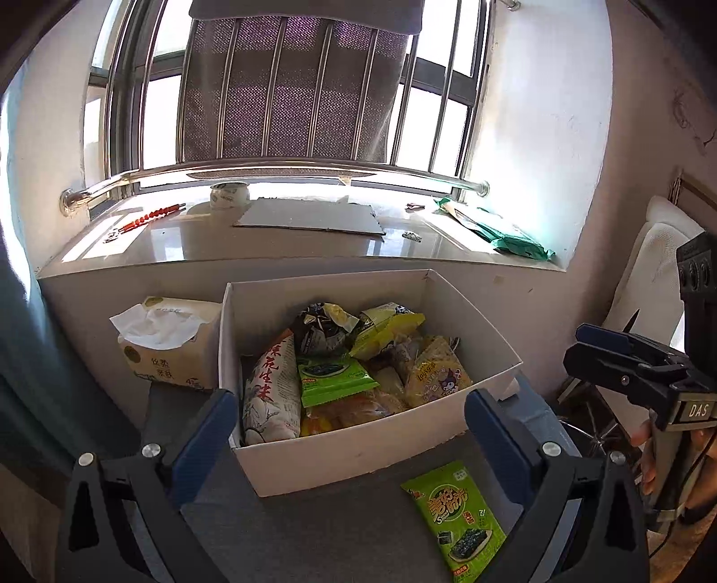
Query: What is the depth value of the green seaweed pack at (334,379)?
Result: 28.2 cm
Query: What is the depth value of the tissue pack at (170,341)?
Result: 25.1 cm
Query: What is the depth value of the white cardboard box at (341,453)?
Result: 19.3 cm
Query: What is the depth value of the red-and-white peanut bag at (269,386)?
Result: 25.4 cm
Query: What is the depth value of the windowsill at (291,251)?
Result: 38.9 cm
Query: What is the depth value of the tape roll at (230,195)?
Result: 52.5 cm
